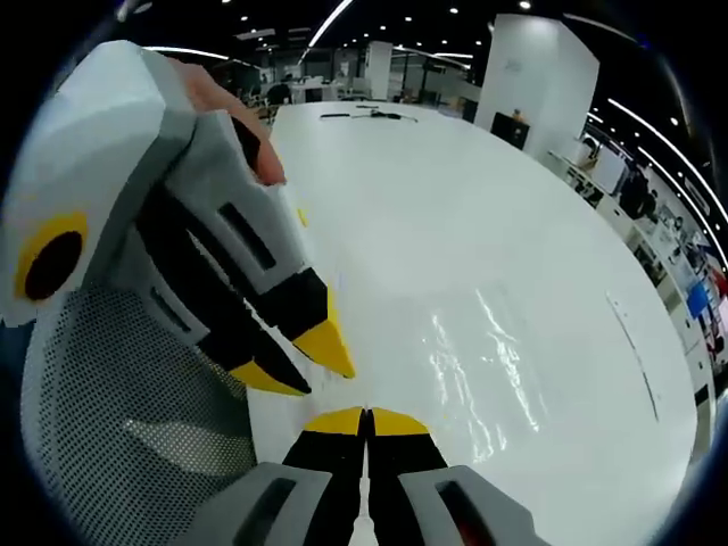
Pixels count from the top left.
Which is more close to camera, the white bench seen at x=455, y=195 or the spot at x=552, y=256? spot at x=552, y=256
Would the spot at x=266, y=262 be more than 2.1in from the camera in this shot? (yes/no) yes
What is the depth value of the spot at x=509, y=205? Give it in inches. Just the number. 16.6
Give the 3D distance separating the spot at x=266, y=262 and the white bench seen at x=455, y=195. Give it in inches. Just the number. 16.5
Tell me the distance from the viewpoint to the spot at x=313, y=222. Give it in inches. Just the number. 12.2
